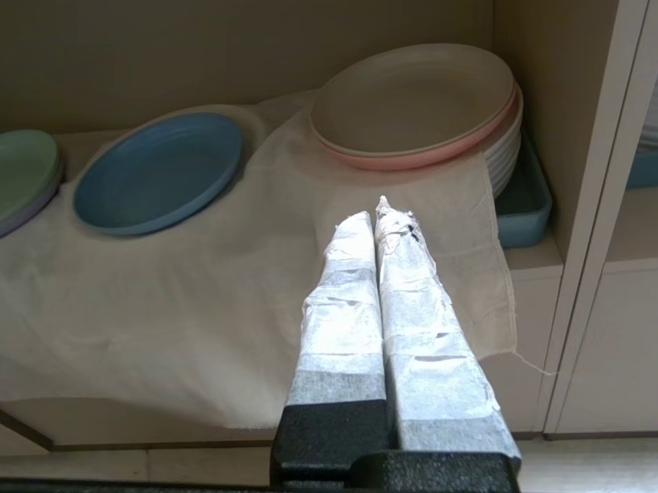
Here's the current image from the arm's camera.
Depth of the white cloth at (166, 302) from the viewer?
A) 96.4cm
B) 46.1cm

B

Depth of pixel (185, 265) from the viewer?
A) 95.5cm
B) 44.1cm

B

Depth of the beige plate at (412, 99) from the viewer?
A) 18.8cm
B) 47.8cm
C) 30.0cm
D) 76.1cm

B

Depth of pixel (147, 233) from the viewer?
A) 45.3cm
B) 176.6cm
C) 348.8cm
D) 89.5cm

A

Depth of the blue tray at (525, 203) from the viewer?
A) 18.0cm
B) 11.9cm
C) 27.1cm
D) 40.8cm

D

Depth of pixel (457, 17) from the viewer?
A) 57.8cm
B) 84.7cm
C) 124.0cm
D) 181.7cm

A

